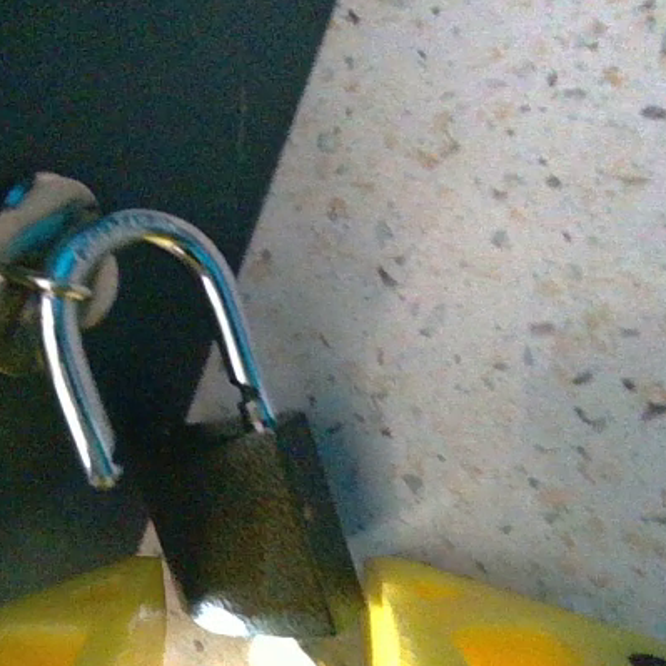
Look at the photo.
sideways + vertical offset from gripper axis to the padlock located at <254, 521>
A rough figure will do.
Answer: Left 1 millimeter / up 13 millimeters.
